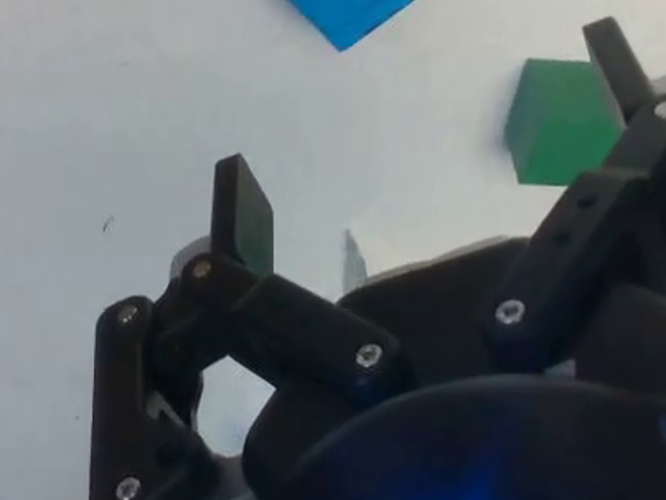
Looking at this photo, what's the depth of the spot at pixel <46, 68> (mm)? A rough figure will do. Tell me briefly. Relative to the camera, the spot at pixel <46, 68> sits at a depth of 544 mm.
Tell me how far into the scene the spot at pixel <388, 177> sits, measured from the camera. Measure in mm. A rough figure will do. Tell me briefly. Relative to the camera, the spot at pixel <388, 177> sits at a depth of 614 mm.
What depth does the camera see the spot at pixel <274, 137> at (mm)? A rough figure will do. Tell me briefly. Along the camera's viewing axis, the spot at pixel <274, 137> is 587 mm out.
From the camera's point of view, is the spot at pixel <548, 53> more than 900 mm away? No
